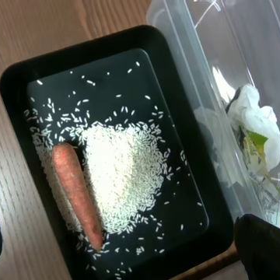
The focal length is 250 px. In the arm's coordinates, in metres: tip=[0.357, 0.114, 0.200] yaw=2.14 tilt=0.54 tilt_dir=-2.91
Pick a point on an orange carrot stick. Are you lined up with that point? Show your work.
Orange carrot stick: pixel (79, 195)
Spot straight below the gripper: (82, 179)
Gap right in the image ≈ -0.003 m
Gap up in the image ≈ -0.018 m
Image right, in the arm's axes = (cos(yaw), sin(yaw)) = (cos(2.14), sin(2.14)) = (-0.539, 0.842)
Image up, in the arm's axes = (-sin(yaw), cos(yaw)) = (-0.842, -0.539)
Move = gap right × image right + gap up × image up = -0.003 × (-0.539, 0.842) + (-0.018) × (-0.842, -0.539) = (0.017, 0.007) m
Target = tip + move = (0.357, 0.114) + (0.017, 0.007) = (0.374, 0.121) m
Length of the move = √(0.017² + 0.007²) = 0.018 m
Lined up (within 0.02 m)? 0.018 < 0.02, so yes
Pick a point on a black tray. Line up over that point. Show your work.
Black tray: pixel (17, 81)
Spot straight below the gripper: (82, 179)
Gap right in the image ≈ -0.073 m
Gap up in the image ≈ 0.108 m
Image right, in the arm's axes = (cos(yaw), sin(yaw)) = (cos(2.14), sin(2.14)) = (-0.539, 0.842)
Image up, in the arm's axes = (-sin(yaw), cos(yaw)) = (-0.842, -0.539)
Move = gap right × image right + gap up × image up = -0.073 × (-0.539, 0.842) + 0.108 × (-0.842, -0.539) = (-0.052, -0.120) m
Target = tip + move = (0.357, 0.114) + (-0.052, -0.120) = (0.305, -0.006) m
Length of the move = √((-0.052)² + (-0.120)²) = 0.131 m
Lined up before the move (within 0.02 m)? 0.131 ≥ 0.02, so no
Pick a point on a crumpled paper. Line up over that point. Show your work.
Crumpled paper: pixel (254, 120)
Spot straight below the gripper: (82, 179)
Gap right in the image ≈ 0.207 m
Gap up in the image ≈ 0.069 m
Image right, in the arm's axes = (cos(yaw), sin(yaw)) = (cos(2.14), sin(2.14)) = (-0.539, 0.842)
Image up, in the arm's axes = (-sin(yaw), cos(yaw)) = (-0.842, -0.539)
Move = gap right × image right + gap up × image up = 0.207 × (-0.539, 0.842) + 0.069 × (-0.842, -0.539) = (-0.170, 0.137) m
Target = tip + move = (0.357, 0.114) + (-0.170, 0.137) = (0.187, 0.251) m
Length of the move = √((-0.170)² + 0.137²) = 0.218 m
Lined up before the move (within 0.02 m)? 0.218 ≥ 0.02, so no
